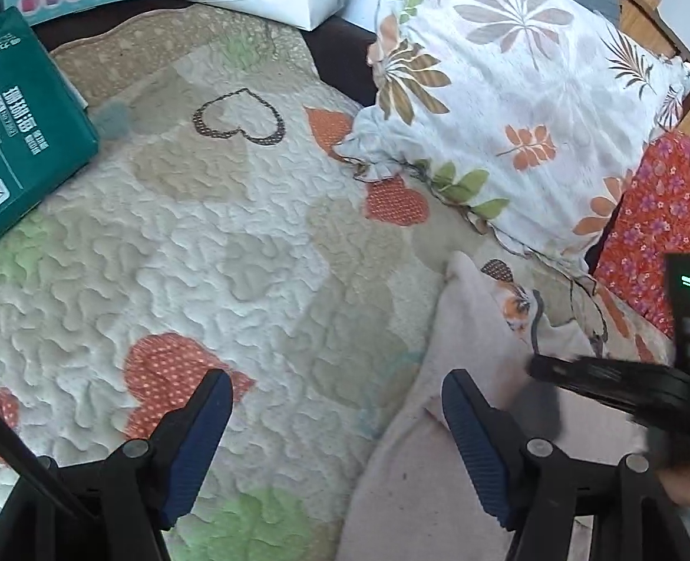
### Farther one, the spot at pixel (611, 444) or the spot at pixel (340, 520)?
The spot at pixel (611, 444)

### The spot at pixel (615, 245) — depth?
528 mm

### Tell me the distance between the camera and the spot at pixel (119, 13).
283 mm

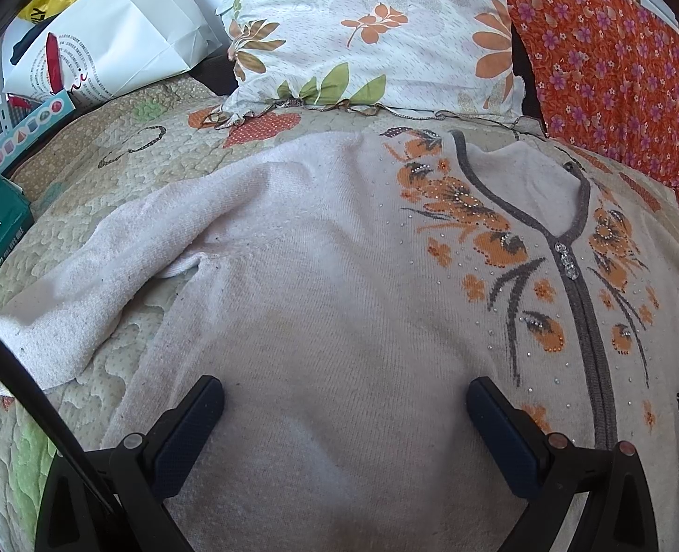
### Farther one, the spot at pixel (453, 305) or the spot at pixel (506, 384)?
The spot at pixel (453, 305)

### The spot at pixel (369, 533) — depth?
64 mm

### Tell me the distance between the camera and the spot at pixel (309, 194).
185 mm

